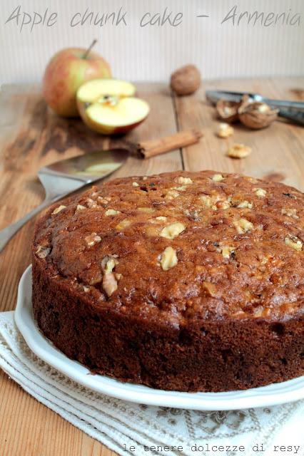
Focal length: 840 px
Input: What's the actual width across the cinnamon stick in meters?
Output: approximately 0.014 m
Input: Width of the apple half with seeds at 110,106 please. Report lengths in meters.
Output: approximately 0.075 m
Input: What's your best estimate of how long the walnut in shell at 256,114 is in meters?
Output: approximately 0.040 m
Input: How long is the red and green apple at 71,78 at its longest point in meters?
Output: approximately 0.083 m
